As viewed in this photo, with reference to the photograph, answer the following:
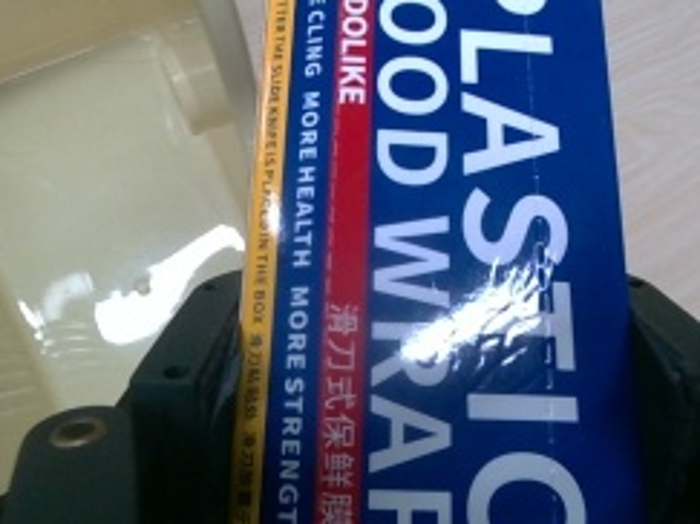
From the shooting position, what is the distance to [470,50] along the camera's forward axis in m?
0.102

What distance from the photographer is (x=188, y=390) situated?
0.070 metres

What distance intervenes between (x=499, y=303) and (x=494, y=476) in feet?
0.076

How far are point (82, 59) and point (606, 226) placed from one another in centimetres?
35.6

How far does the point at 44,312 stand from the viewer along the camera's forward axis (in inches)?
13.69

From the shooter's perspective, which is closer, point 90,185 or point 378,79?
point 378,79

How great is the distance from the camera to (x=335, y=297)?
0.285 ft

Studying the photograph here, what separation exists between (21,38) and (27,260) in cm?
12.1

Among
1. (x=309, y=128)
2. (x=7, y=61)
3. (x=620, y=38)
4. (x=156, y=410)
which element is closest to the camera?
(x=156, y=410)

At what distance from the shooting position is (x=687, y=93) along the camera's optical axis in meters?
0.411

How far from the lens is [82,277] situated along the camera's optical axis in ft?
1.159

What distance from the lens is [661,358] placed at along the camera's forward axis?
79mm

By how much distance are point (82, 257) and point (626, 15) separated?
37.6cm

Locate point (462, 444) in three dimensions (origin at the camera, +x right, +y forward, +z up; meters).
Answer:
(0.015, 0.081, -0.024)

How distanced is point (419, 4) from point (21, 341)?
0.310 m

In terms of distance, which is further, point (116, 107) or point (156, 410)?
point (116, 107)

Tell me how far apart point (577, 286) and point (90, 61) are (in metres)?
0.356

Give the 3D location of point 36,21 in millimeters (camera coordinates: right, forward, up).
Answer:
(-167, 336, 128)

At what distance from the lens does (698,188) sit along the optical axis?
404 millimetres

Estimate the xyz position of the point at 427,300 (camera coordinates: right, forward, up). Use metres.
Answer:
(0.011, 0.087, -0.005)

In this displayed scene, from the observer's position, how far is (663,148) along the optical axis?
15.94 inches

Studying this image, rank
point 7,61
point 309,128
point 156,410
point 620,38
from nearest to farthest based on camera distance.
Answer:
point 156,410, point 309,128, point 7,61, point 620,38

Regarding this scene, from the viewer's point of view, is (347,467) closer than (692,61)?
Yes
